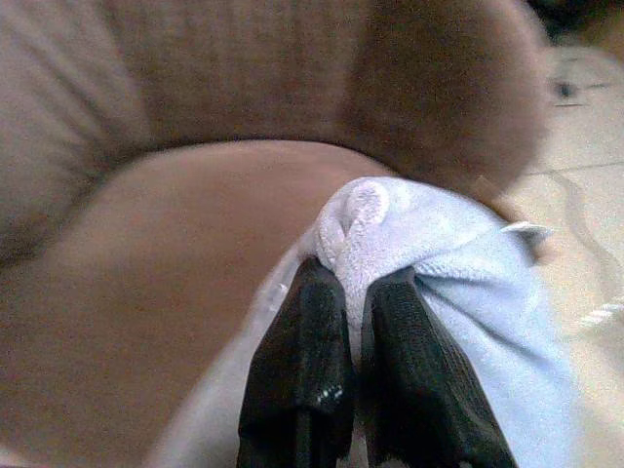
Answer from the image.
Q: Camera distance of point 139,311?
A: 45.4cm.
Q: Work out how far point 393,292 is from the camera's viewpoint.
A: 7.3cm.
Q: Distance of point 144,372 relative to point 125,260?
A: 14.9cm.
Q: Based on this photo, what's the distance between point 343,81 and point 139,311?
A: 47.4cm.
